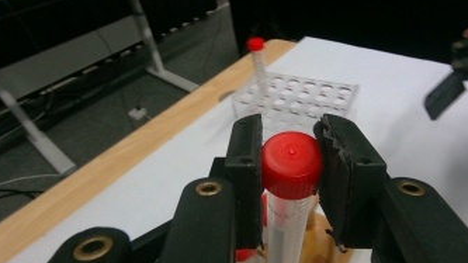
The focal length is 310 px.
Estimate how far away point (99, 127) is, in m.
1.58
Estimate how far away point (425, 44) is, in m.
0.92
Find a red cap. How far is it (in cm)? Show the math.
Position in the image: (293, 159)
Opposite edges: (291, 131), (291, 199)
Apparent size = 199 - 131 = 68 px
True size ≈ 1.9 cm
Depth = focal length × true size / apparent size = 310 × 1.9 / 68 = 8.7 cm
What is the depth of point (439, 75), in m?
0.52
